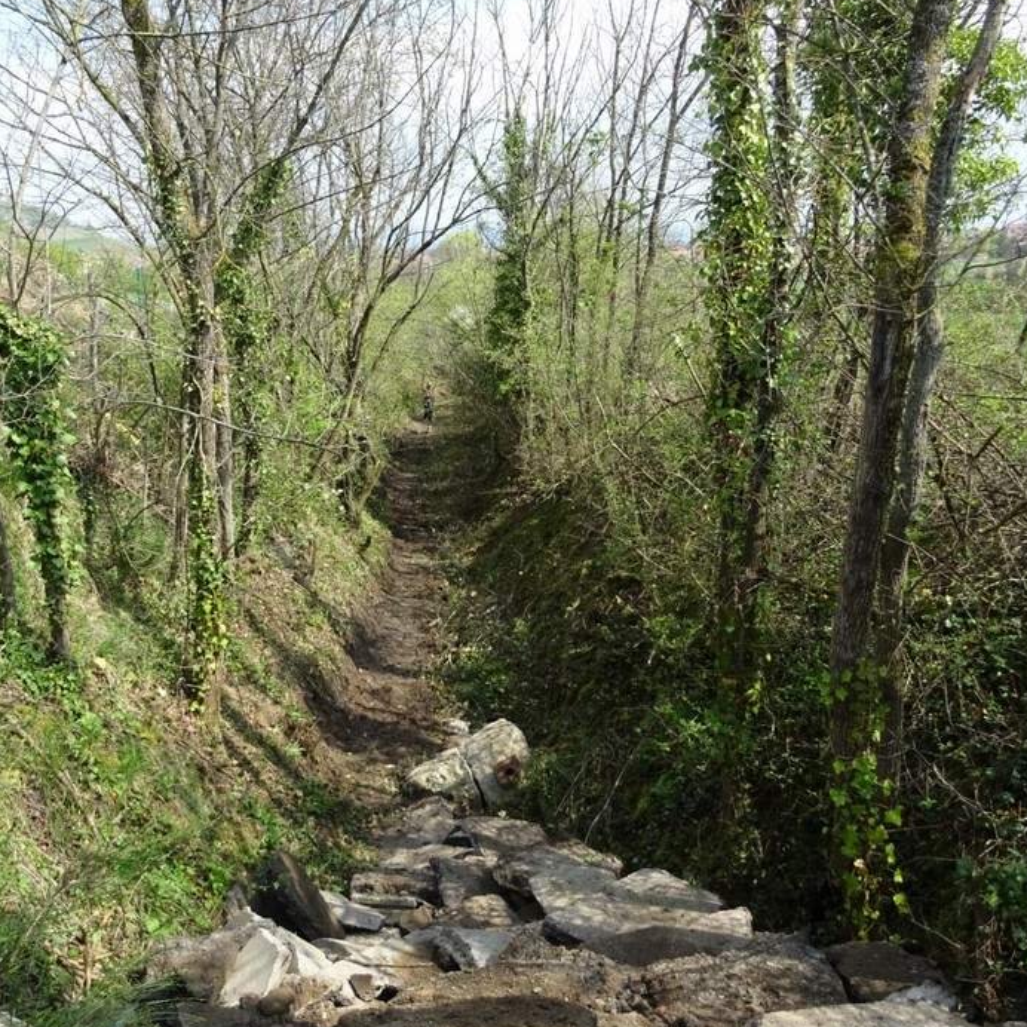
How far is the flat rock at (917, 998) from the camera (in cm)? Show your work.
Opposite edges: (883, 999), (958, 1012)
Physical size ≈ 38.9 cm
Apparent size = √((958 - 883)² + (1012 - 999)²) = 76 px
Focal length ≈ 1000 px
Distance from the camera = focal length × physical size / apparent size = 1000 × 38.9 / 76 = 511.8 cm
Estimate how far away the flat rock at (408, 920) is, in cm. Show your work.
Opposite edges: (388, 921), (434, 909)
Physical size ≈ 34.0 cm
Apparent size = √((434 - 388)² + (921 - 909)²) = 48 px
Distance from the camera = focal length × physical size / apparent size = 1000 × 34.0 / 48 = 708.3 cm
